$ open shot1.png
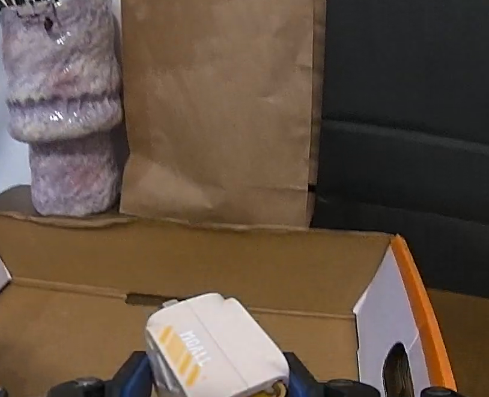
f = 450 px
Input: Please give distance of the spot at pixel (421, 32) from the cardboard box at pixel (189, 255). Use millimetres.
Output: 243mm
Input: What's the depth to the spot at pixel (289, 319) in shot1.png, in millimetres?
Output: 317mm
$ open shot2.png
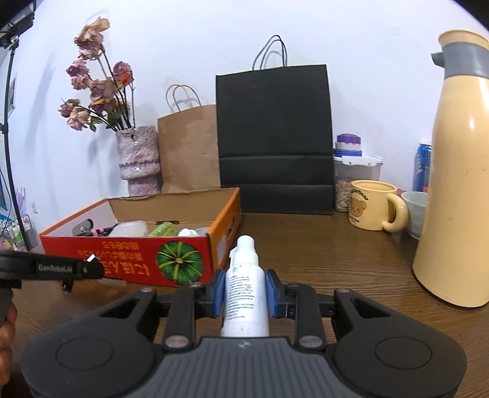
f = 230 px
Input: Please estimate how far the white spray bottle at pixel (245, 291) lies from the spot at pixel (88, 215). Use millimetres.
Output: 465mm
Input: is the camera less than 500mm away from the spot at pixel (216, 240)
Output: yes
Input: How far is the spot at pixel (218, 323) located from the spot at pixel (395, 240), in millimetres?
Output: 328mm
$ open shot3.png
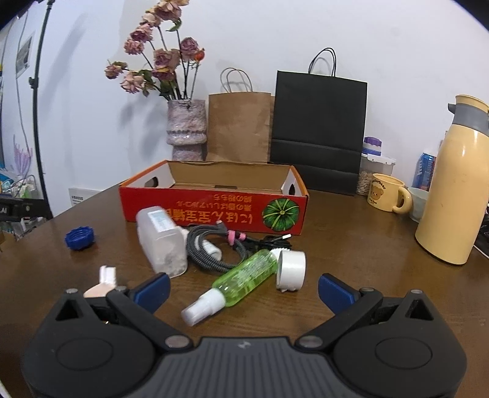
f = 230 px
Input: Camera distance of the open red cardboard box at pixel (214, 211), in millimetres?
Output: 374mm
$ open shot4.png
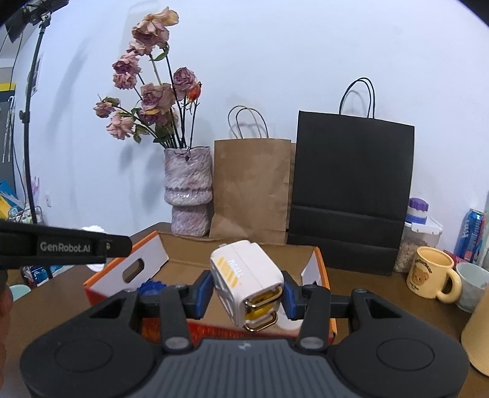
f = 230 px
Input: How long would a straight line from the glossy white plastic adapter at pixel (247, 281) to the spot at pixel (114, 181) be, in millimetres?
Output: 922mm
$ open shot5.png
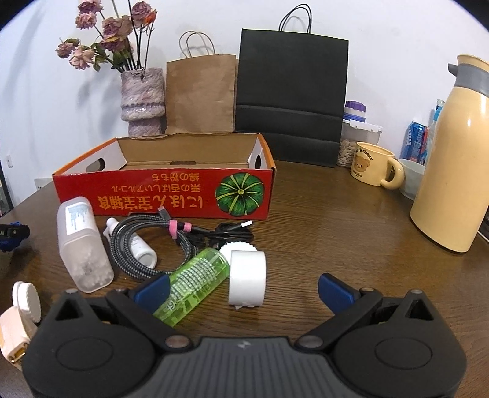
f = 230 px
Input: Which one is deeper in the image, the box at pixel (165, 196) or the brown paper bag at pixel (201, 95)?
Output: the brown paper bag
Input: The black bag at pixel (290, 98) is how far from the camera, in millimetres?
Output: 468mm
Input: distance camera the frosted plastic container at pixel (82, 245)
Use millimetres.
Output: 155mm
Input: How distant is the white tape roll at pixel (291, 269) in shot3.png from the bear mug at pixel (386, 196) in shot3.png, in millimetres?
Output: 424mm
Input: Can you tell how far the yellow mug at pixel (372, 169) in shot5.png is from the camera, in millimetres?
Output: 435mm
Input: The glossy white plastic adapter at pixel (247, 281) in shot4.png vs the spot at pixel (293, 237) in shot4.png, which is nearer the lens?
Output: the glossy white plastic adapter at pixel (247, 281) in shot4.png
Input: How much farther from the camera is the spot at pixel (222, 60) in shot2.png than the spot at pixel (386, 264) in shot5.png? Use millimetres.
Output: 288mm
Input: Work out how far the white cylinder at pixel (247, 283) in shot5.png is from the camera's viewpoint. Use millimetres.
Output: 161mm
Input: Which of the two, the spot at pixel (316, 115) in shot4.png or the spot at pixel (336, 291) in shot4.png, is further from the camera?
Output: the spot at pixel (316, 115) in shot4.png
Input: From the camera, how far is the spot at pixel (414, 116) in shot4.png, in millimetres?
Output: 439mm
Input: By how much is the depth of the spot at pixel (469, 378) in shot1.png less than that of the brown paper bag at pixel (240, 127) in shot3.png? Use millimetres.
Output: 406mm
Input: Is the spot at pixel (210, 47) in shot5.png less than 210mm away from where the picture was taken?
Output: no
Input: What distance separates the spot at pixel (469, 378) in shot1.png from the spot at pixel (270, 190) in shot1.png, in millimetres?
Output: 247mm
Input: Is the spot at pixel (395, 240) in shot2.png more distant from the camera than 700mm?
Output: no
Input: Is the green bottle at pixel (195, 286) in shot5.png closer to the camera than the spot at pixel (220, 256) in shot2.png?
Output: yes
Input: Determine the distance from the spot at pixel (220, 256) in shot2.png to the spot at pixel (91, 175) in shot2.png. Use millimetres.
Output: 883mm
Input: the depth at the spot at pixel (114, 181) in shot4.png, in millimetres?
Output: 851mm
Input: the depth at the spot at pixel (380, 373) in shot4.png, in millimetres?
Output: 35mm
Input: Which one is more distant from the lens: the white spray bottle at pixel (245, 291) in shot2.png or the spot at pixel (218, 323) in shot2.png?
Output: the spot at pixel (218, 323) in shot2.png
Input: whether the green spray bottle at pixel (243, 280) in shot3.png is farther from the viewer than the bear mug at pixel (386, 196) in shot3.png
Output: no
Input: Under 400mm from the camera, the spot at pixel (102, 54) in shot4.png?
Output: no
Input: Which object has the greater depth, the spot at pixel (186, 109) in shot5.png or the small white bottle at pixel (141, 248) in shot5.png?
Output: the spot at pixel (186, 109) in shot5.png
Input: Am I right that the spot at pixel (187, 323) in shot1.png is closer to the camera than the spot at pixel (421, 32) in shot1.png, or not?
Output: yes
